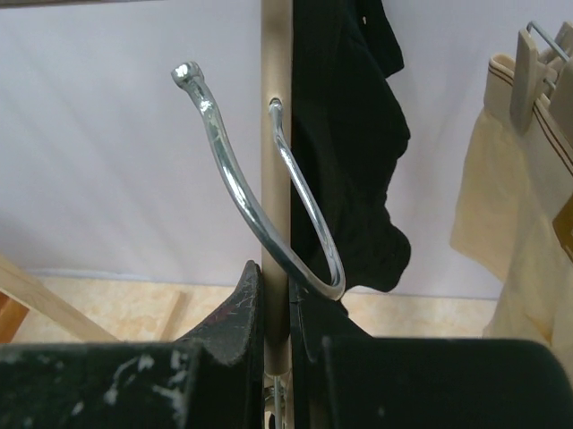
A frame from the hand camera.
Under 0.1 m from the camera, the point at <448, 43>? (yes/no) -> no
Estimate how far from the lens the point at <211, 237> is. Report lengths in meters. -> Maybe 0.594 m.
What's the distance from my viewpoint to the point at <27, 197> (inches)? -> Looks like 23.2 in.
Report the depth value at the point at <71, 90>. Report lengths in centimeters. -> I'd say 41.5 cm.
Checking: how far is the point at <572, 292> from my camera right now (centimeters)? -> 19.6 cm or so.
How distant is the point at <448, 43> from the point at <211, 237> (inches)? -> Around 16.2 in.
